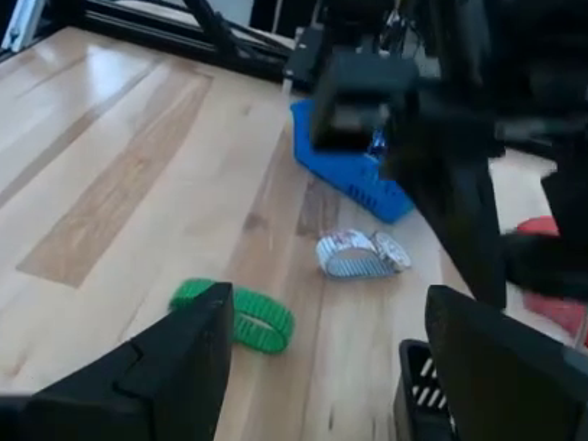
From the lens, the point at (399, 401) is about 0.269 meters away.
The point at (424, 97) lies at roughly 0.173 meters from the camera.
In terms of distance to the camera, between the point at (372, 187) and the point at (480, 385) the larger belongs to the point at (372, 187).
